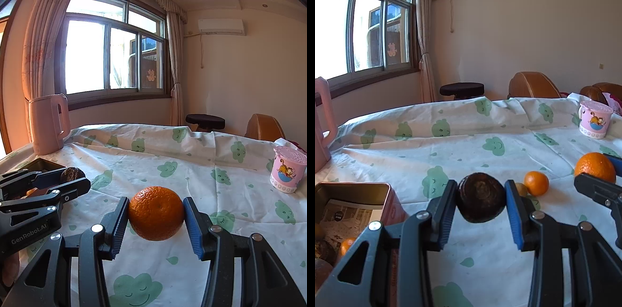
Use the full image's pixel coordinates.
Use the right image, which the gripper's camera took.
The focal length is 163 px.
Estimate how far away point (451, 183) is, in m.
0.11
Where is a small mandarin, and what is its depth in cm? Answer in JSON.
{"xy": [536, 182], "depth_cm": 20.2}
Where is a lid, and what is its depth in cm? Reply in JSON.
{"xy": [596, 107], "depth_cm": 35.2}
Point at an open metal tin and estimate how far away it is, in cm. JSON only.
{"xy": [352, 189], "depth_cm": 16.3}
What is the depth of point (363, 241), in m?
0.05
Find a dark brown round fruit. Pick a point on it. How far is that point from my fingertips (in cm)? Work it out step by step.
Where the fingertips would meet: pixel (480, 185), depth ≈ 13.1 cm
Dark brown round fruit: pixel (481, 196), depth ≈ 10.6 cm
Forward = object depth − fingertip depth = 10.6 − 13.1 = -2.5 cm
Right of the fingertips ≈ 0.1 cm
Down from the fingertips ≈ 0.1 cm
Total distance = √(forward² + right² + down²) = √((-2.5)² + 0.1² + 0.1²) = 2.5 cm
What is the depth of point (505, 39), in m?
2.04
